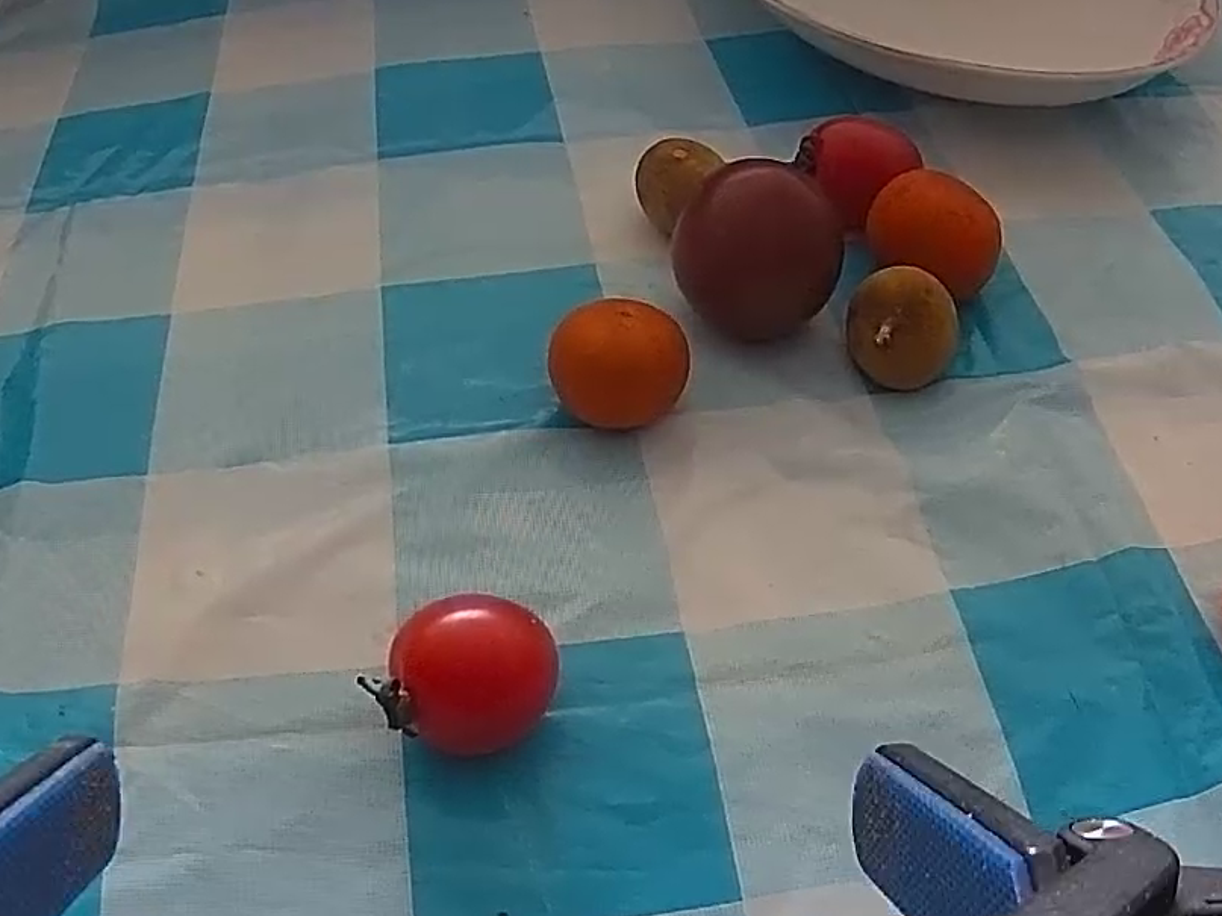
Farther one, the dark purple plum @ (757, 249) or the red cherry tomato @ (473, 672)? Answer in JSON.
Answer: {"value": "dark purple plum"}
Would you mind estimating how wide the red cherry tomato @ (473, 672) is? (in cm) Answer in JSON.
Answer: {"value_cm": 2.8}
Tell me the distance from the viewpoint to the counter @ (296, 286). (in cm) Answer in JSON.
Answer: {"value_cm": 28.3}
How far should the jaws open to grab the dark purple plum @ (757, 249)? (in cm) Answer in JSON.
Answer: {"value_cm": 3.9}
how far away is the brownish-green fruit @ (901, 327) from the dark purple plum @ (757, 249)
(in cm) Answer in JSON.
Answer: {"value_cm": 3.7}
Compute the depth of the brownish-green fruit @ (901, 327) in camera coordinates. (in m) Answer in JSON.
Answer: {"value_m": 0.236}
